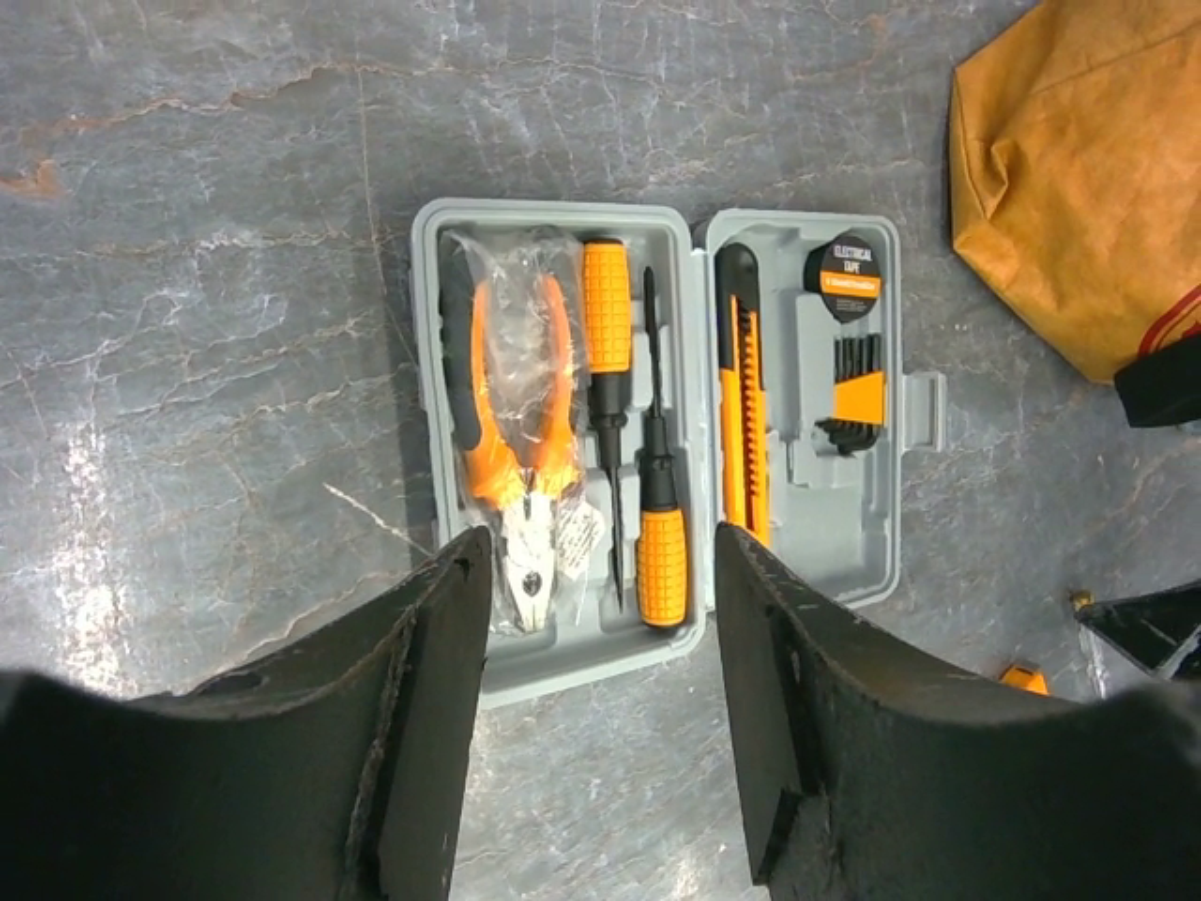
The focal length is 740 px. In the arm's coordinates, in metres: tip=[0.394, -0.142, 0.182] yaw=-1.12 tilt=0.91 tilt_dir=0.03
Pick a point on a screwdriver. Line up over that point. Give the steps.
Screwdriver: at (661, 543)
Spot straight below the gripper: (415, 479)
Gap right in the image ≈ 0.103 m
Gap up in the image ≈ -0.032 m
Image right, in the arm's axes = (cos(yaw), sin(yaw)) = (cos(-1.12), sin(-1.12)) = (0.436, -0.900)
Image up, in the arm's axes = (-sin(yaw), cos(yaw)) = (0.900, 0.436)
Move = gap right × image right + gap up × image up = 0.103 × (0.436, -0.900) + (-0.032) × (0.900, 0.436) = (0.016, -0.107) m
Goal = tip + move = (0.394, -0.142) + (0.016, -0.107) = (0.410, -0.249) m
Distance to move = √(0.016² + (-0.107)²) = 0.108 m
Already lined up (within 0.02 m)? 0.108 ≥ 0.02, so no
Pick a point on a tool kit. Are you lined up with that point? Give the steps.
Tool kit: at (644, 380)
Spot straight below the gripper: (415, 479)
Gap right in the image ≈ 0.095 m
Gap up in the image ≈ 0.041 m
Image right, in the arm's axes = (cos(yaw), sin(yaw)) = (cos(-1.12), sin(-1.12)) = (0.436, -0.900)
Image up, in the arm's axes = (-sin(yaw), cos(yaw)) = (0.900, 0.436)
Move = gap right × image right + gap up × image up = 0.095 × (0.436, -0.900) + 0.041 × (0.900, 0.436) = (0.078, -0.068) m
Goal = tip + move = (0.394, -0.142) + (0.078, -0.068) = (0.472, -0.210) m
Distance to move = √(0.078² + (-0.068)²) = 0.103 m
Lined up (within 0.02 m)? 0.103 ≥ 0.02, so no
